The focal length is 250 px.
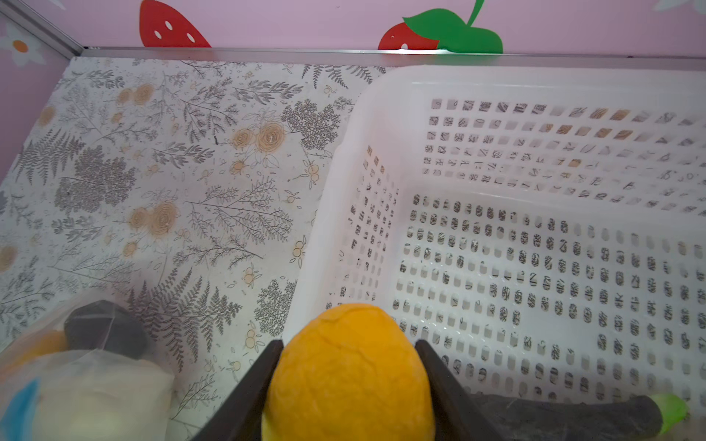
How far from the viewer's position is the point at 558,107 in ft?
0.496

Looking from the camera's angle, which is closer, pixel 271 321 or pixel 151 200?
pixel 271 321

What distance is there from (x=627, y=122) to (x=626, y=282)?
0.412ft

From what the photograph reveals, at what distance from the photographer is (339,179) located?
162 mm

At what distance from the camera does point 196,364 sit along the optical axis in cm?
26.2

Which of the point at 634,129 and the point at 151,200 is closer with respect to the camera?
the point at 634,129

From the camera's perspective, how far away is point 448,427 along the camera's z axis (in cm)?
6.3

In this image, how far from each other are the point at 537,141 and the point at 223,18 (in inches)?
16.86

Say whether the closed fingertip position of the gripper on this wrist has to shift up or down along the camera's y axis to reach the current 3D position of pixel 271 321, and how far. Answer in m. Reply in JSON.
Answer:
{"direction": "down", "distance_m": 0.053}

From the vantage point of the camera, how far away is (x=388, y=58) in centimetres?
31.7

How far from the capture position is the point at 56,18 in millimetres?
451

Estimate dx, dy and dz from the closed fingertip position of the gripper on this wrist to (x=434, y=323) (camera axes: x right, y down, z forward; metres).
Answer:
(0.076, 0.041, 0.125)

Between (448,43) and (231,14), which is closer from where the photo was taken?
(448,43)

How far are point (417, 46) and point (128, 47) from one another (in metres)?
0.541

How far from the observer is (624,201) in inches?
7.65

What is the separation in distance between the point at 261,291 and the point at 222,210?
0.110 m

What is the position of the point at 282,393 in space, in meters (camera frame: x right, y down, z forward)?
(-0.019, 0.046, 0.068)

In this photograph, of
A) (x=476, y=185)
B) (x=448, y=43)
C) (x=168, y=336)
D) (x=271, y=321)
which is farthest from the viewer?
(x=448, y=43)

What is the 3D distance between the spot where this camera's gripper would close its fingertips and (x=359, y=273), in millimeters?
94

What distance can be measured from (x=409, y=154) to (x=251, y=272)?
203mm

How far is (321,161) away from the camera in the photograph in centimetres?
29.3

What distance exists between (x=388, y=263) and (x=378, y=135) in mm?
113

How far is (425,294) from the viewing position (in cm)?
22.7

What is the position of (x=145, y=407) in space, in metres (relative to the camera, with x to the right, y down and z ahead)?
(-0.180, 0.159, 0.217)

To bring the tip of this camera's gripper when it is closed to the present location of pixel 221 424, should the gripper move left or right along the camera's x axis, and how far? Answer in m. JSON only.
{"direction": "left", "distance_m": 0.029}

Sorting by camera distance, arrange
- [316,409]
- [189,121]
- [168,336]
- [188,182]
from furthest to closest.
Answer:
[189,121]
[188,182]
[168,336]
[316,409]

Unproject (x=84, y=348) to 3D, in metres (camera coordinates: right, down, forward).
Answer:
(-0.250, 0.119, 0.233)
